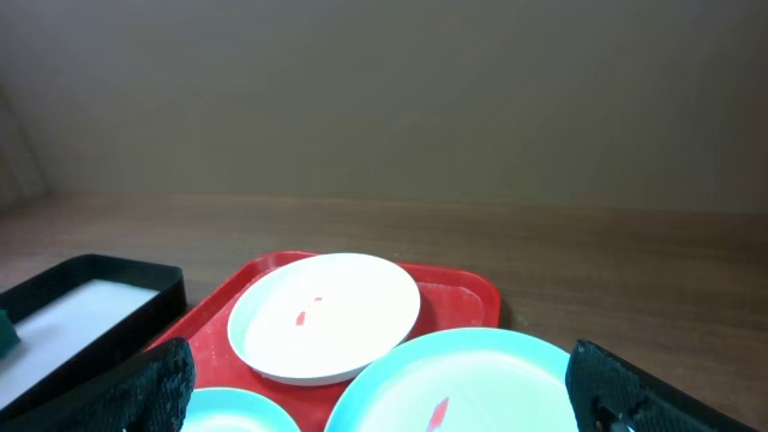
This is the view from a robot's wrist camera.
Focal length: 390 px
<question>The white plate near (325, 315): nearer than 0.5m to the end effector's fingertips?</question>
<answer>yes</answer>
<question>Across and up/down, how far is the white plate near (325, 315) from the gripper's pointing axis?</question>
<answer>0.057m left; 0.184m down</answer>
